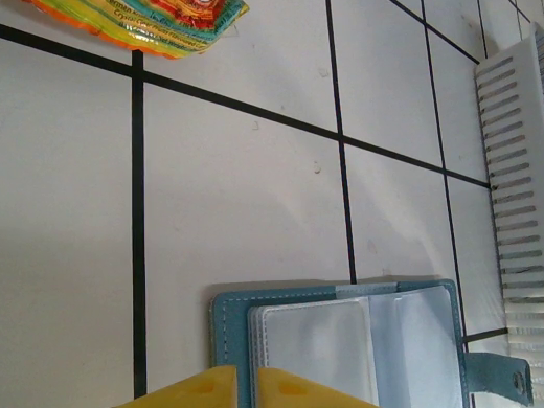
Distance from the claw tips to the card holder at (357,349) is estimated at 7.9 centimetres.
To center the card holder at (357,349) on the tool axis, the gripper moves 4.4 centimetres to the right and 3.7 centimetres down.
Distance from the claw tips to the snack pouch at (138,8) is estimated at 9.3 centimetres.
